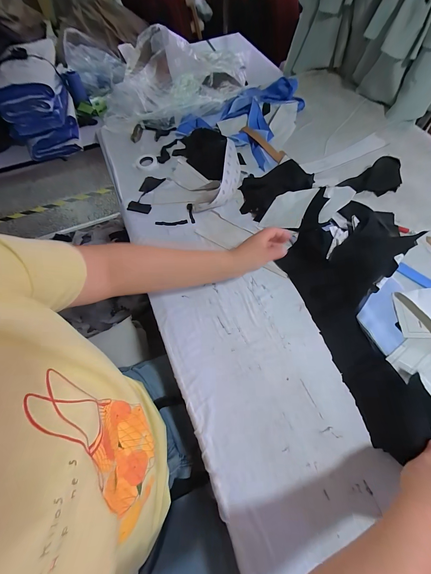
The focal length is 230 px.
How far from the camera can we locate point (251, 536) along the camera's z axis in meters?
0.310

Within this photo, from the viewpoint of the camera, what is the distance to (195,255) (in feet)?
1.267

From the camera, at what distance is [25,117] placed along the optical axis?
2.476 feet

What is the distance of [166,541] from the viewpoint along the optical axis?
43.1cm

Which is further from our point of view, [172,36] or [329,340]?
[172,36]

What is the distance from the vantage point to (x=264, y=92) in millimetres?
764

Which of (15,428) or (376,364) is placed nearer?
(15,428)

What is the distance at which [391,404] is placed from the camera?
35.5 cm

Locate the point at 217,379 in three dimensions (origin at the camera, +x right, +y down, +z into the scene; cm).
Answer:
(0.3, 16.3, 40.3)

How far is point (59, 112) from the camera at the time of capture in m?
0.770

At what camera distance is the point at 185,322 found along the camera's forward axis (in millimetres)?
450

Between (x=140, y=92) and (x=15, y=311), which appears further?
(x=140, y=92)

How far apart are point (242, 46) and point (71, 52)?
31.33 inches

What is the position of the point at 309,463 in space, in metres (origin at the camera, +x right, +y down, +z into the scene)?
(0.144, 0.269, 0.347)

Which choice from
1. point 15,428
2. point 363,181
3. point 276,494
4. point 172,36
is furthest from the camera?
point 172,36

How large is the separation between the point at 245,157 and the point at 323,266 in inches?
17.12

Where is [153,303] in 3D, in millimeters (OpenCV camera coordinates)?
(-128, 35, 475)

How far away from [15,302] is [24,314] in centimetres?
1.3

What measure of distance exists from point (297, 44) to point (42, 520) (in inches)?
55.81

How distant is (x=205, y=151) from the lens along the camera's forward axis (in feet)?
2.127

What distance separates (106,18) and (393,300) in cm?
288.6

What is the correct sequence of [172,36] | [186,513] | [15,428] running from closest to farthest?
1. [15,428]
2. [186,513]
3. [172,36]

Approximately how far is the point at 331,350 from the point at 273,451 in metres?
0.196
